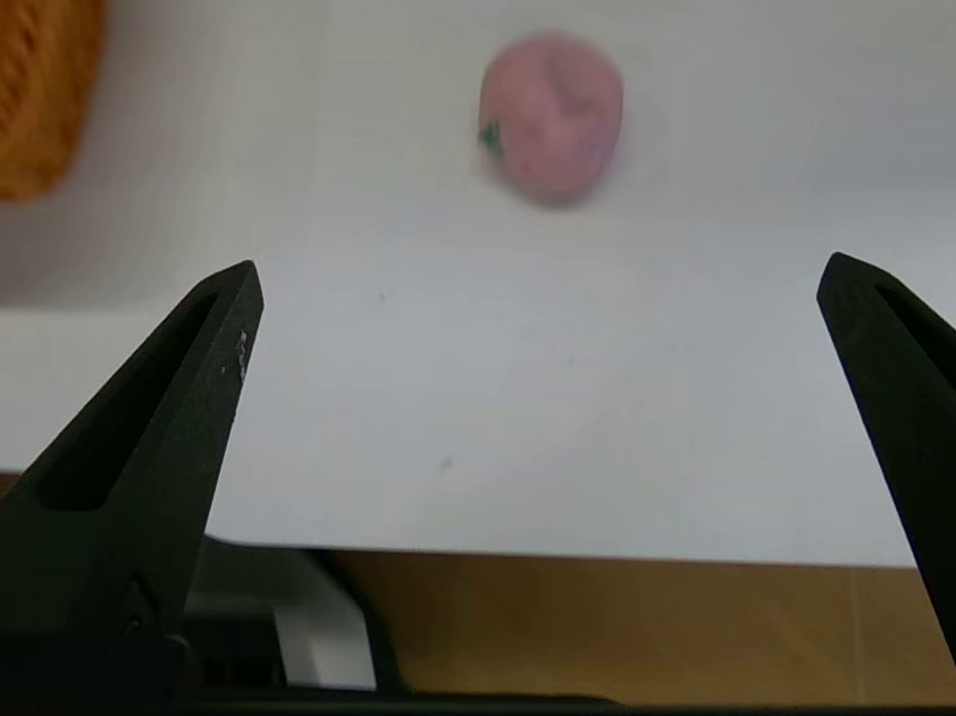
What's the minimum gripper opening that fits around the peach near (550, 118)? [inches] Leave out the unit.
2.2
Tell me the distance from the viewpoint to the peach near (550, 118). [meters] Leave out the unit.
0.276
